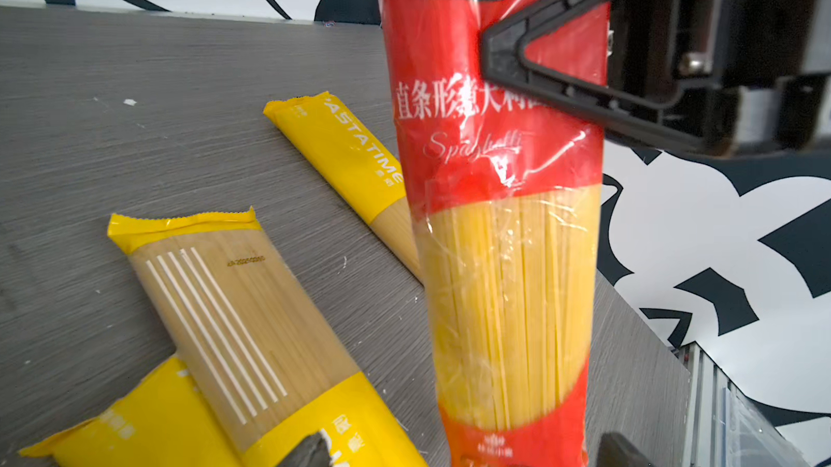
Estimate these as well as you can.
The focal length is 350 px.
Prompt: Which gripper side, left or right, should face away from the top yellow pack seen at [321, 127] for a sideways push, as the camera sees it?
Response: right

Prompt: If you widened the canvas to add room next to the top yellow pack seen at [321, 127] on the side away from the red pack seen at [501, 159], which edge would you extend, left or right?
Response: left

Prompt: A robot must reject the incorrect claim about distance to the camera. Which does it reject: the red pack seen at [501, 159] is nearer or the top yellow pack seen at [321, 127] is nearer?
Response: the top yellow pack is nearer

